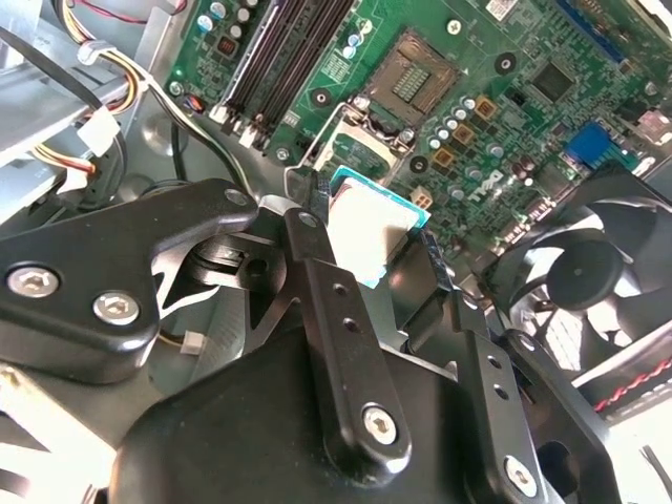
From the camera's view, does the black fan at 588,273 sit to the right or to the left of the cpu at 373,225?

right

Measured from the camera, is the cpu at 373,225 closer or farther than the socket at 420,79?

closer

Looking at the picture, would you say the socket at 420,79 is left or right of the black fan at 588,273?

left

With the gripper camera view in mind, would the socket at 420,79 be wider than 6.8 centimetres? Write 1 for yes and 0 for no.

0

